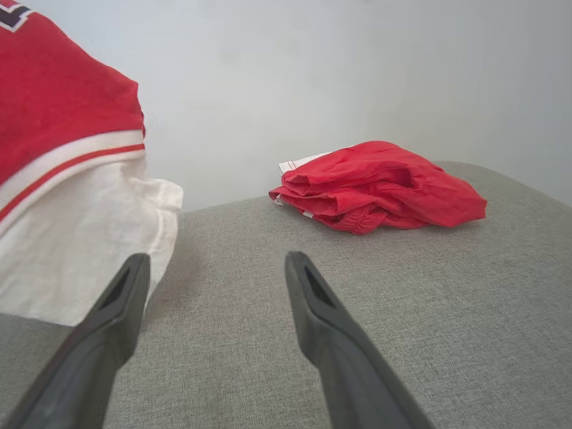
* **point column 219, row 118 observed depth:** 51.4 centimeters
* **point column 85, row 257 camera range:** 17.7 centimeters
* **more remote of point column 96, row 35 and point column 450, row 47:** point column 450, row 47
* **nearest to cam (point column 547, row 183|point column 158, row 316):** point column 158, row 316
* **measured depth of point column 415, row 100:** 56.5 centimeters
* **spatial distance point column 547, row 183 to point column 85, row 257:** 76.7 centimeters
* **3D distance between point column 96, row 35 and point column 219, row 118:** 20.1 centimeters
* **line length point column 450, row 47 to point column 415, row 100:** 8.3 centimeters
